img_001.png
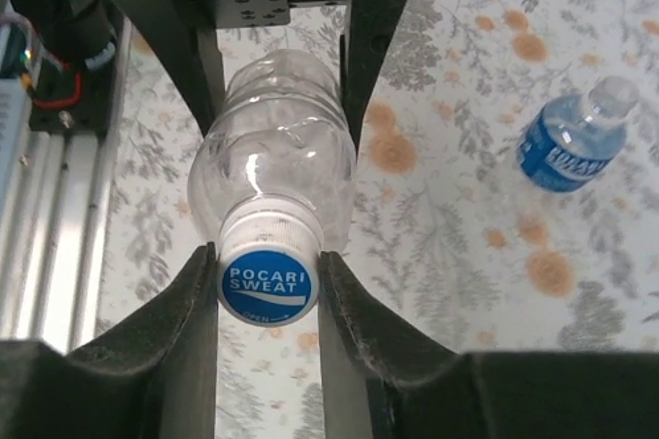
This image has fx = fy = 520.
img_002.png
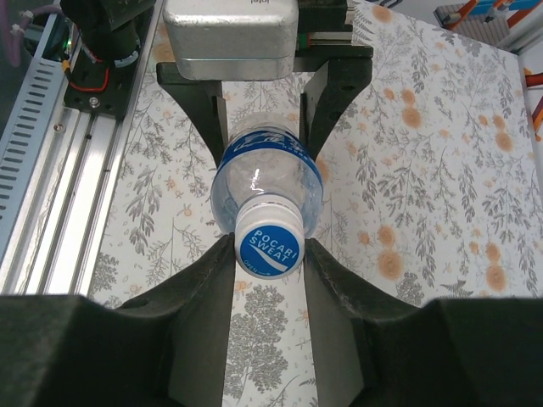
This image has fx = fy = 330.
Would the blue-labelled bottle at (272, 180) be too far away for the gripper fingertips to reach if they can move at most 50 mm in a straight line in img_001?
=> no
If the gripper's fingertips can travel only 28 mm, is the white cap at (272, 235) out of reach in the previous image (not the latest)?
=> no
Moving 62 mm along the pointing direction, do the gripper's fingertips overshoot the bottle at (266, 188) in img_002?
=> yes
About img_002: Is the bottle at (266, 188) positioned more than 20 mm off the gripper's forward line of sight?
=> no
